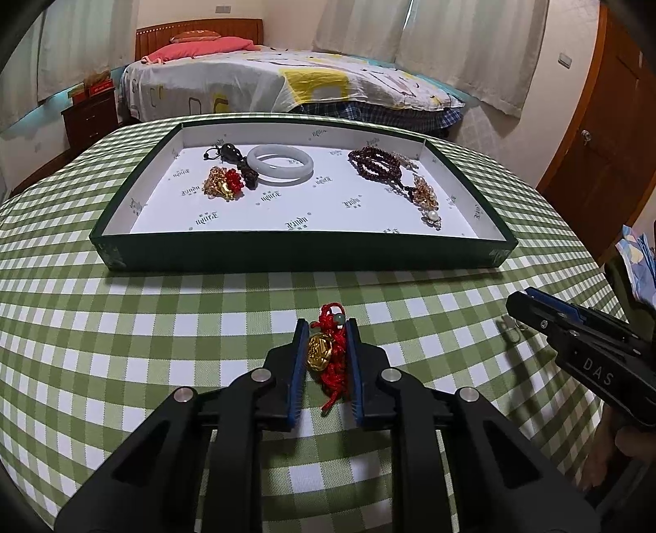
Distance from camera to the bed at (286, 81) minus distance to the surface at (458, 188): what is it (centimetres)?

Looks like 16.1 centimetres.

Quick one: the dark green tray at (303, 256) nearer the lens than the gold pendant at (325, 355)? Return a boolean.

False

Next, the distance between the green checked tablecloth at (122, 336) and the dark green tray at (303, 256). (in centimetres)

Somewhere around 12.4 centimetres.

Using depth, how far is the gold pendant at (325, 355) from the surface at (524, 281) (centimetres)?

Just about 22.2 centimetres.

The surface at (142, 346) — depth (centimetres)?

11.0 centimetres or so.

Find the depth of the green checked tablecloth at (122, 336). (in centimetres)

I'd estimate 10.9 centimetres.

